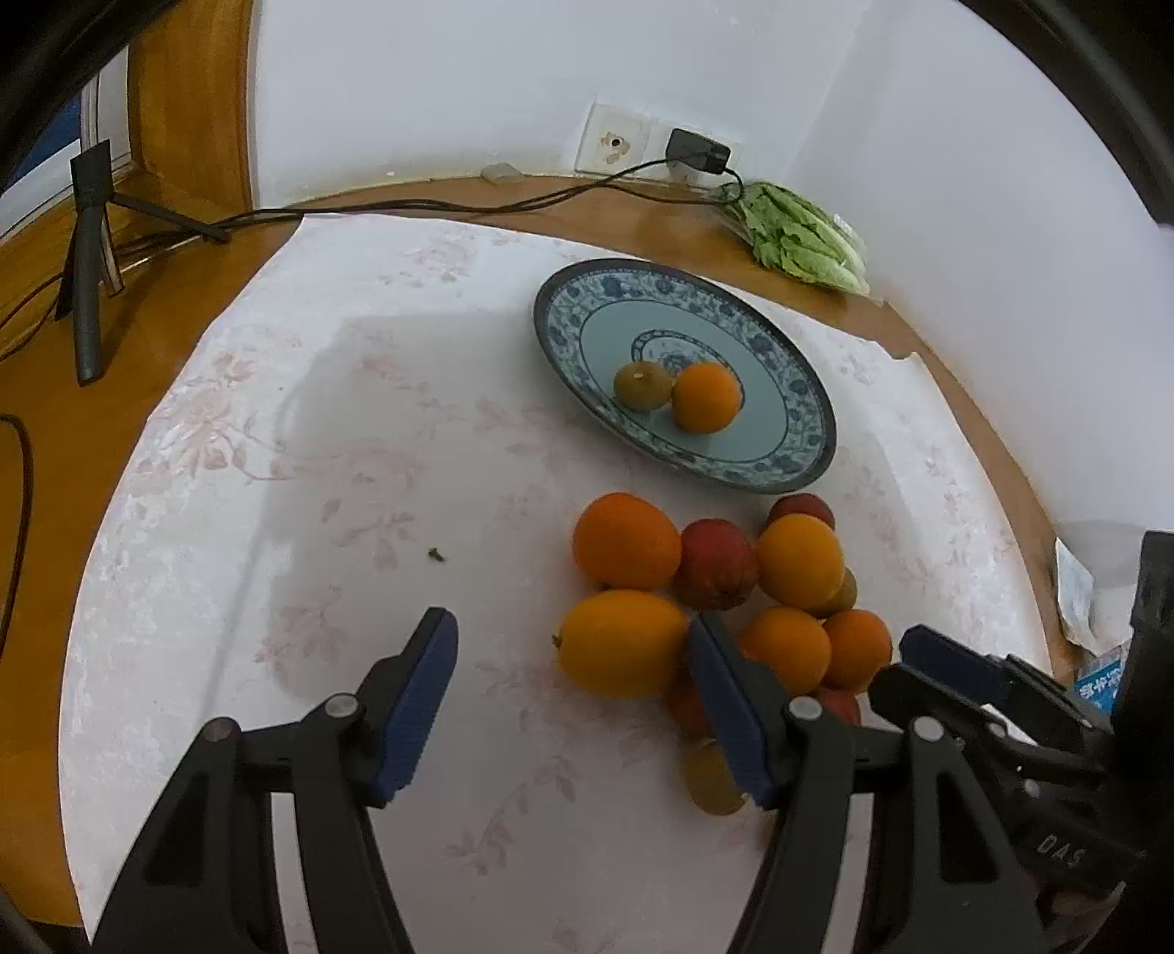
Seen from the camera, of the small greenish fruit at (640, 384) and the blue-patterned plate the further one is the blue-patterned plate.
The depth of the yellow-orange fruit at (621, 643) is 12 cm.
